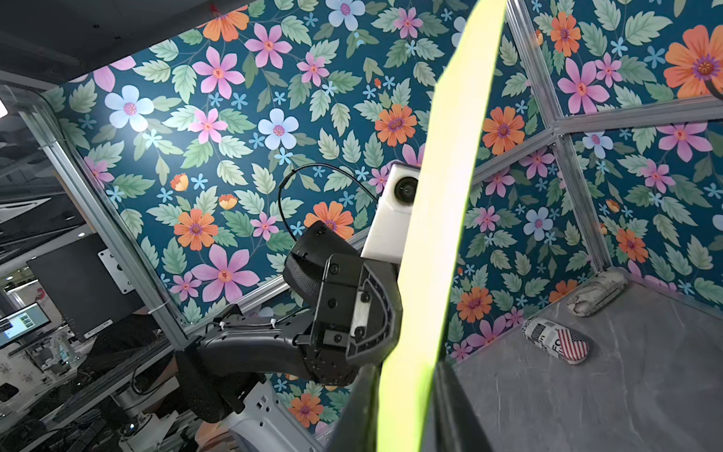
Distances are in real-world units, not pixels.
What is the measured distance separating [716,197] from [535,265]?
1.379 ft

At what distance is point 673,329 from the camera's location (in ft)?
1.907

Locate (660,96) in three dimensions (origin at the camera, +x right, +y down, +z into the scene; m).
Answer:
(0.537, -0.217, 0.494)

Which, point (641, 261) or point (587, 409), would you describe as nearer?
point (587, 409)

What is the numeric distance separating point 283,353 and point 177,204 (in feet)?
1.707

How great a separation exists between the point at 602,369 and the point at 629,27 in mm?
607

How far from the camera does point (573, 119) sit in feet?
2.247

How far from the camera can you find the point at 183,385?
0.510 m

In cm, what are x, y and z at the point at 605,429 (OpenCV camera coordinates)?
(41.3, 32.0, 51.4)

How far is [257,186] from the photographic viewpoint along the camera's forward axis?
76.3 cm

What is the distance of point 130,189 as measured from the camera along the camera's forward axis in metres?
0.739

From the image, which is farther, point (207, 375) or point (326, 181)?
point (326, 181)

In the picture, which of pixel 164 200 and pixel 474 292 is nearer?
pixel 164 200

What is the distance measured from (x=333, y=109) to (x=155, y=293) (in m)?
0.546

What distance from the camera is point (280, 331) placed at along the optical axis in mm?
404

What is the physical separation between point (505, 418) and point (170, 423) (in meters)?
1.130

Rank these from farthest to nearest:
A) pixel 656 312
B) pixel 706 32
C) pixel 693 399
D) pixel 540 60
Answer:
pixel 540 60 > pixel 656 312 > pixel 693 399 > pixel 706 32

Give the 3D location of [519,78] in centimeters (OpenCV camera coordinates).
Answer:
(41.4, -36.0, 76.0)

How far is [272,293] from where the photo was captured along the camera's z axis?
2.548ft

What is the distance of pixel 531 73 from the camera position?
74.7 cm

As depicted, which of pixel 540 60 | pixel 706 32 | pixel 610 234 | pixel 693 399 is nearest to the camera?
pixel 706 32

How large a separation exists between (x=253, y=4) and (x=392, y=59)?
12.59 inches

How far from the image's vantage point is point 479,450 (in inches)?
2.48
